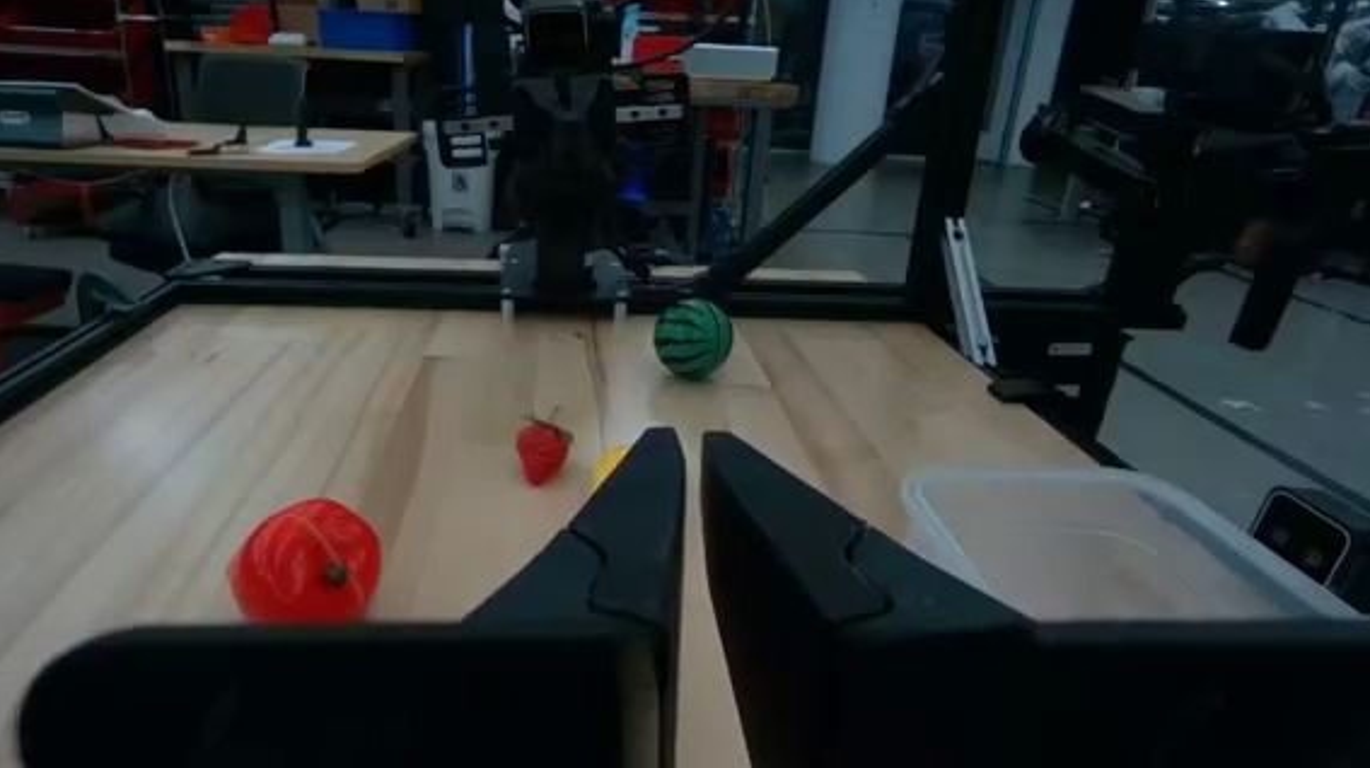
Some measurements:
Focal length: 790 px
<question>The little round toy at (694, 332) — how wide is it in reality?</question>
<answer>6.0 cm.</answer>
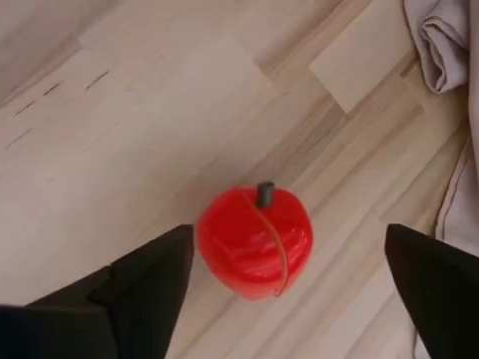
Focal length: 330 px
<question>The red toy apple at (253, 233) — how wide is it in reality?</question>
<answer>5.8 cm.</answer>
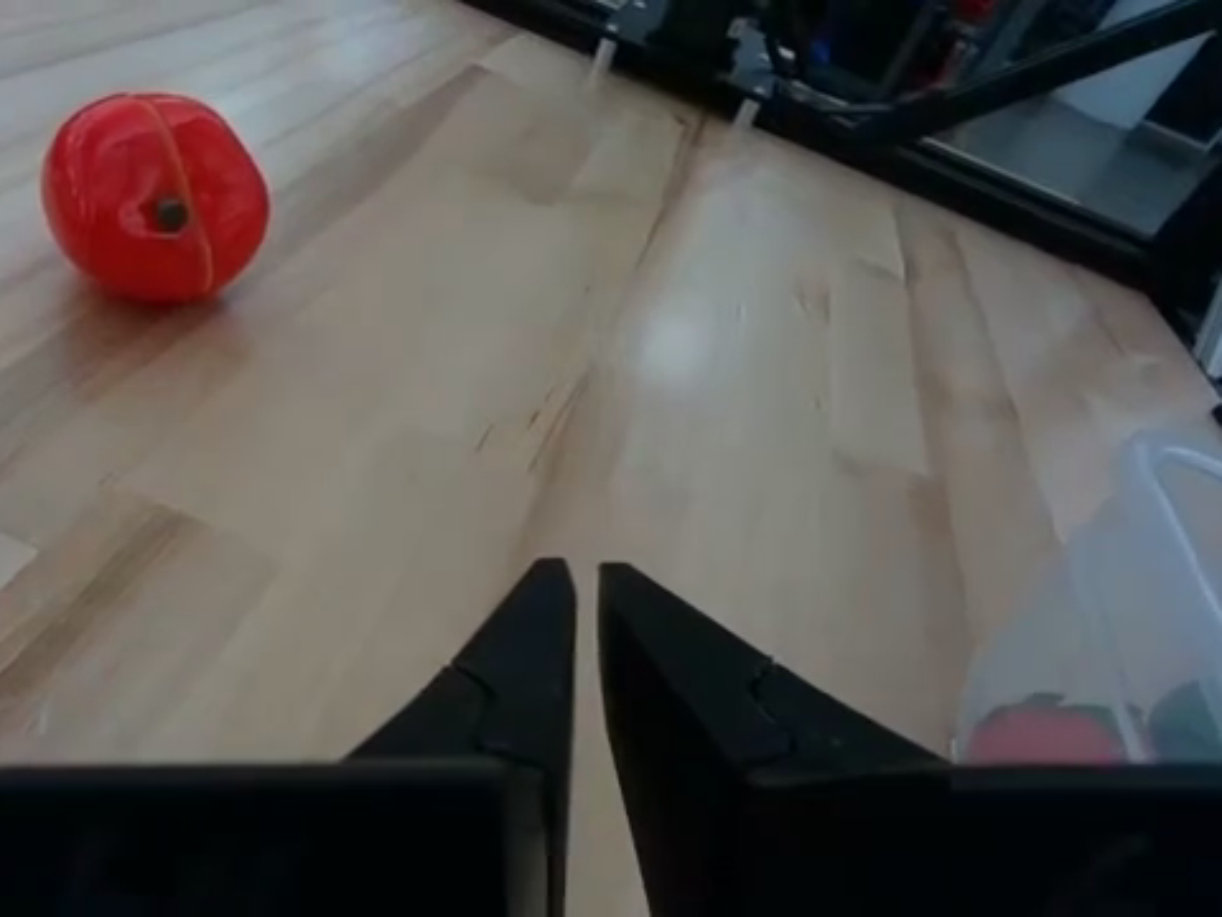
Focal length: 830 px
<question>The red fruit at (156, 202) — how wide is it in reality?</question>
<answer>5.9 cm.</answer>
